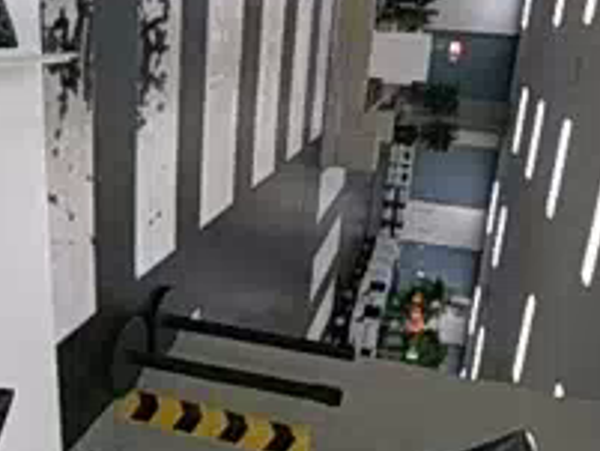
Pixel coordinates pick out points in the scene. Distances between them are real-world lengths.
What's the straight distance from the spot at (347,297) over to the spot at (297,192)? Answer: 495.5 cm.
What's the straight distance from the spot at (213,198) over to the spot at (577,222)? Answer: 494.4 cm.
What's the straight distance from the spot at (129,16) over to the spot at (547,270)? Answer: 698.7 cm.
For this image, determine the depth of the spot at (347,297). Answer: 1033.6 cm.
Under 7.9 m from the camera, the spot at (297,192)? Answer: Yes.
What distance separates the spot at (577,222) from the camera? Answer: 706.6 cm.
